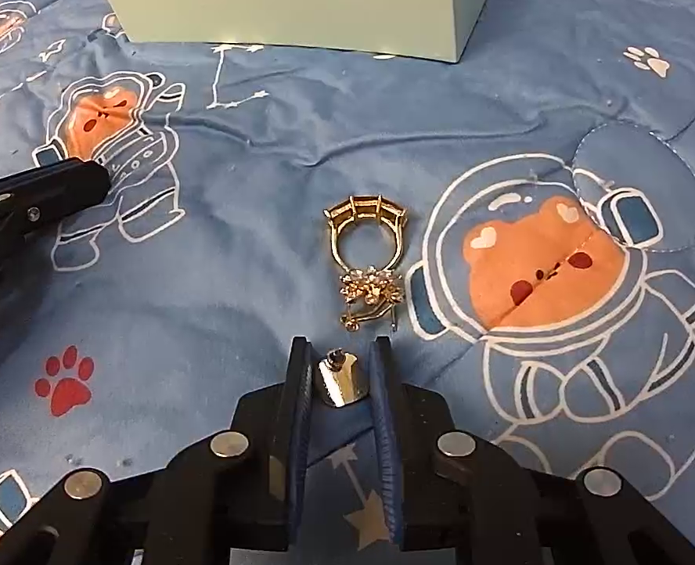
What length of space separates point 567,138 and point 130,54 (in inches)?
8.90

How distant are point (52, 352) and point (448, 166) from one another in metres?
0.140

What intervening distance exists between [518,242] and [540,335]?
1.17 inches

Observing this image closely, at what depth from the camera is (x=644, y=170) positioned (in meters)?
0.137

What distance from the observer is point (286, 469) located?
0.258 ft

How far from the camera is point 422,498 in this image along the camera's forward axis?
0.074m

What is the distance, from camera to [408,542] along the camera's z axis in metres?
0.070

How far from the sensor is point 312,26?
0.186 m

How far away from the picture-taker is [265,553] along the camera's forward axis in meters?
0.097

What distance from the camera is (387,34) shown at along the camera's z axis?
0.578ft

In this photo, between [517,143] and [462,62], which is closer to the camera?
[517,143]

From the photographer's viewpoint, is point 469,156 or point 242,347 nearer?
point 242,347

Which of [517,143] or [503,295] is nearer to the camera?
[503,295]

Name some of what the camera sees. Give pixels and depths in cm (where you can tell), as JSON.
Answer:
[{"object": "gold ring", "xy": [366, 232]}, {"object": "sparkly flower earring", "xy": [372, 295], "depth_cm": 13.0}]

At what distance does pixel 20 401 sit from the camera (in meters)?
0.121

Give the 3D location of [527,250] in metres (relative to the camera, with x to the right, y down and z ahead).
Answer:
(0.052, -0.008, 0.131)

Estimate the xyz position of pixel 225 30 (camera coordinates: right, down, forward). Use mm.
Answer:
(-60, -122, 206)

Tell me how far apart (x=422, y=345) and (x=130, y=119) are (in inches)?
6.27
